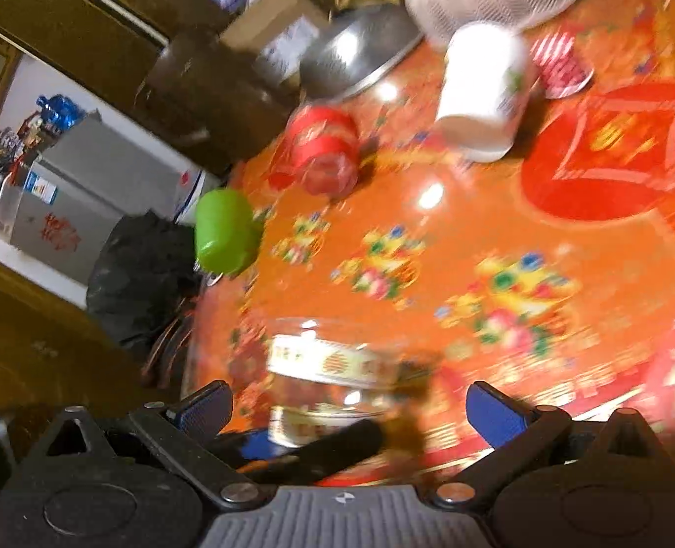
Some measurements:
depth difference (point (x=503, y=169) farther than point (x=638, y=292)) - 9.3cm.
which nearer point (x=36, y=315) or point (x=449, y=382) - Point (x=449, y=382).
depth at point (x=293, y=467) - 12.1cm.
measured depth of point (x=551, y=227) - 17.8cm.
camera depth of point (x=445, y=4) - 29.0cm.
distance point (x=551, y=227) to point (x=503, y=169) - 6.2cm.
